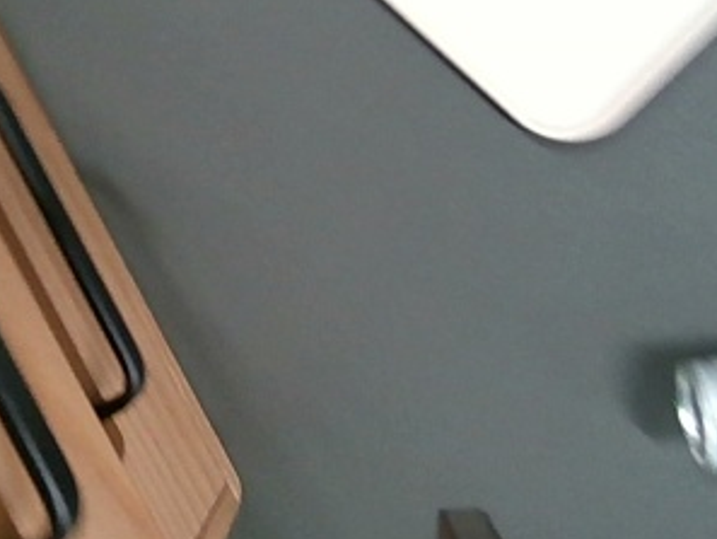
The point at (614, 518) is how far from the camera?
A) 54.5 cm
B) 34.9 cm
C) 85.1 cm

A)

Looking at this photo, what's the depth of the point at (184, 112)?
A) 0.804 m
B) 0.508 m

B)

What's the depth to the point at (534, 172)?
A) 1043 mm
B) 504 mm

B)

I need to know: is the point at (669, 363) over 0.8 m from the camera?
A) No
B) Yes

A)

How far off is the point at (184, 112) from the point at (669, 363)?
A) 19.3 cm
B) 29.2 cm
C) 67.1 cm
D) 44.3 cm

B)

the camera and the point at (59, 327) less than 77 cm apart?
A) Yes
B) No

A)

